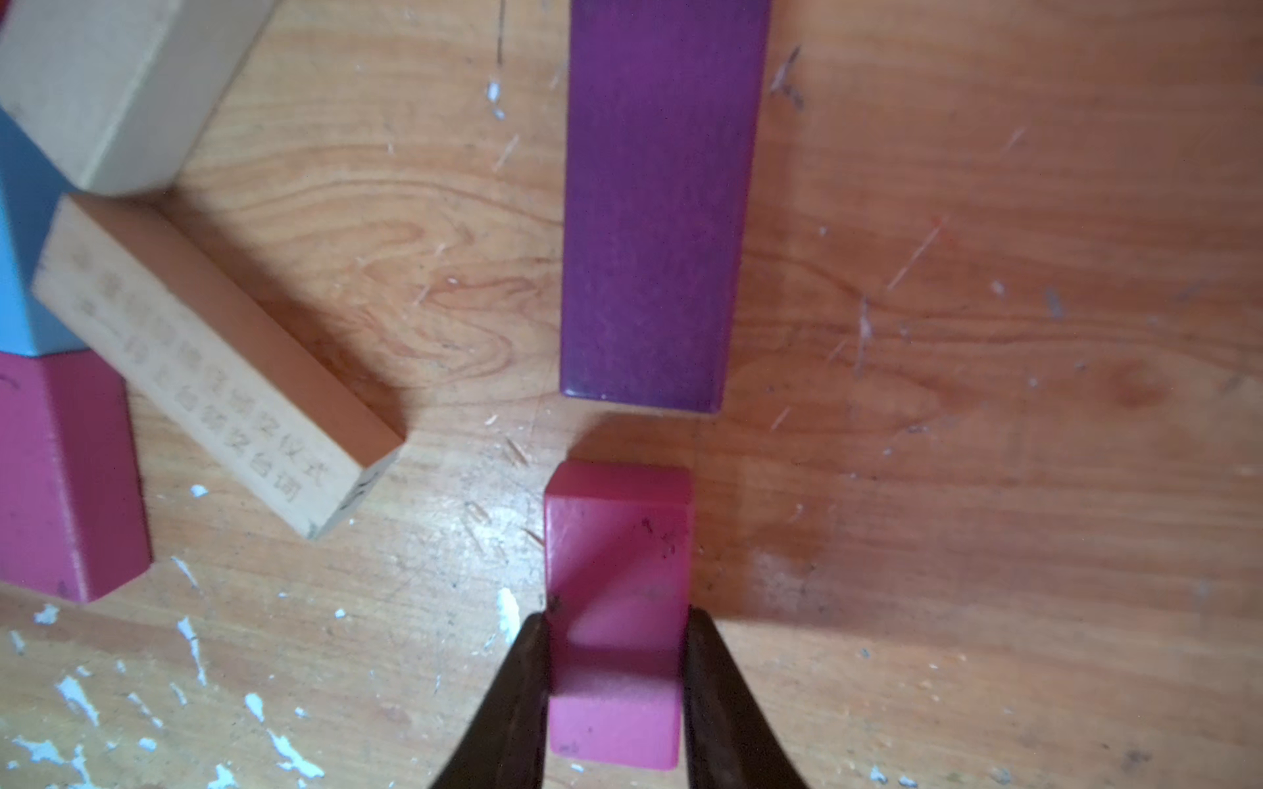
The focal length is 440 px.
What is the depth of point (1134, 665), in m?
0.090
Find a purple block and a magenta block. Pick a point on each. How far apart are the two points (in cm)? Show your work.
Purple block: at (664, 58), depth: about 6.4 cm
Magenta block: at (616, 511), depth: about 8.2 cm
Gap in the image plane: about 6.7 cm
Depth gap = 8.2 - 6.4 = 1.8 cm
Total distance = sqrt(gap in the image plane^2 + depth gap^2) = sqrt(6.7^2 + 1.8^2) = 6.9 cm
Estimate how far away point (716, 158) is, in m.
0.066
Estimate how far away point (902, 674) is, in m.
0.099
